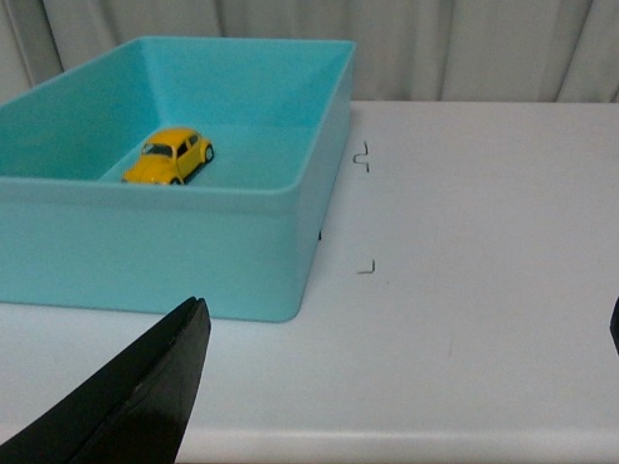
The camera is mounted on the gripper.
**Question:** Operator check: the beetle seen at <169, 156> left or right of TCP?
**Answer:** Left

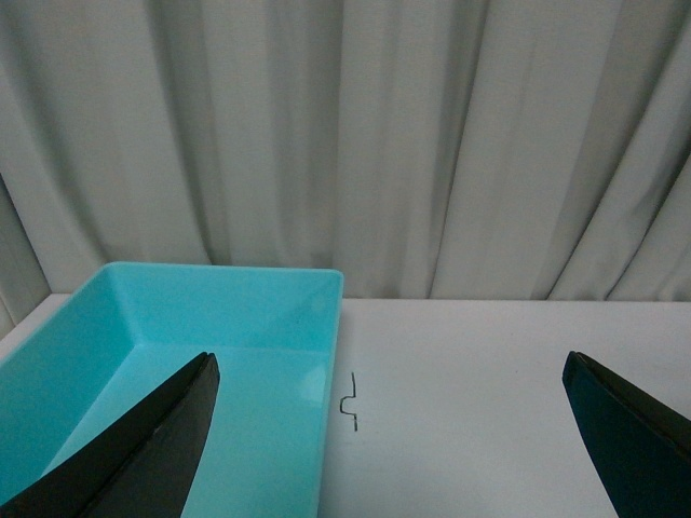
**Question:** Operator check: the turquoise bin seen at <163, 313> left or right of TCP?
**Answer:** Left

